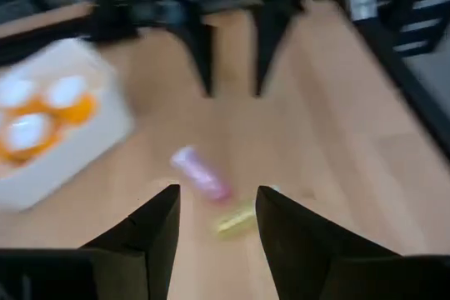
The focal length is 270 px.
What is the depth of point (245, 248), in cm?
23.9
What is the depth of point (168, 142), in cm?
32.8
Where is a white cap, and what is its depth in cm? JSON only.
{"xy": [67, 90], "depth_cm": 31.2}
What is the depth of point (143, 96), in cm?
38.6
